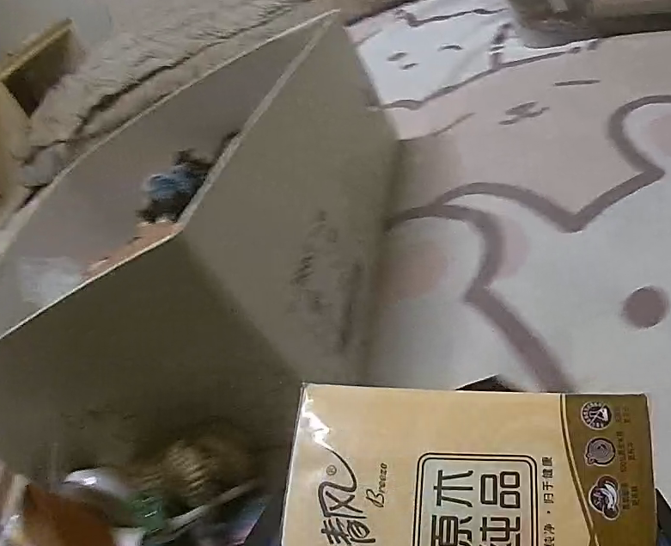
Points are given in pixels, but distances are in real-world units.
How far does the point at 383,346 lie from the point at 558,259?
0.092m

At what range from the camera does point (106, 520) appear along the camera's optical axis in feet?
0.753

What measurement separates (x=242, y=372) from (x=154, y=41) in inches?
35.21

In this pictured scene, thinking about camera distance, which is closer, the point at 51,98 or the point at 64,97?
the point at 64,97

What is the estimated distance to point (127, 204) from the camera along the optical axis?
0.486m

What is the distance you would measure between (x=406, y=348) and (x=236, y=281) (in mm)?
96

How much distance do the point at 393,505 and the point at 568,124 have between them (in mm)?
304

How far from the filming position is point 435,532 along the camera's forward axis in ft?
0.270

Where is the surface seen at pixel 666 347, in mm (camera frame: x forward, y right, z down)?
(169, 123, 25)

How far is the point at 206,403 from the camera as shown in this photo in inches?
8.53

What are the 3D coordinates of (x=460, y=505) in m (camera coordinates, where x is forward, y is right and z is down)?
(0.084, 0.021, 0.040)

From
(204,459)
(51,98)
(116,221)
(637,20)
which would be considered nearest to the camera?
(204,459)

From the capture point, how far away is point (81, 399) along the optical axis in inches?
9.19

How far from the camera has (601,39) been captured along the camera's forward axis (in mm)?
397

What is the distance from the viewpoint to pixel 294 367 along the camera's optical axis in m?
0.196

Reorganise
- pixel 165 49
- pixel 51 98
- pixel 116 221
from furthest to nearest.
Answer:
pixel 51 98, pixel 165 49, pixel 116 221

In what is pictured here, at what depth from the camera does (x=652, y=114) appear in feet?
0.928

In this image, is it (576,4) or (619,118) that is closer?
(619,118)

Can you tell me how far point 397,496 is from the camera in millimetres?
88

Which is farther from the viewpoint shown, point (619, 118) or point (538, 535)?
point (619, 118)

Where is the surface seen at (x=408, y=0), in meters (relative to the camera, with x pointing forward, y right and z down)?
(0.758, 0.089, -0.434)

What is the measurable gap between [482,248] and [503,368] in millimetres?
80

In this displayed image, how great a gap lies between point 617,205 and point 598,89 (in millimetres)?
146
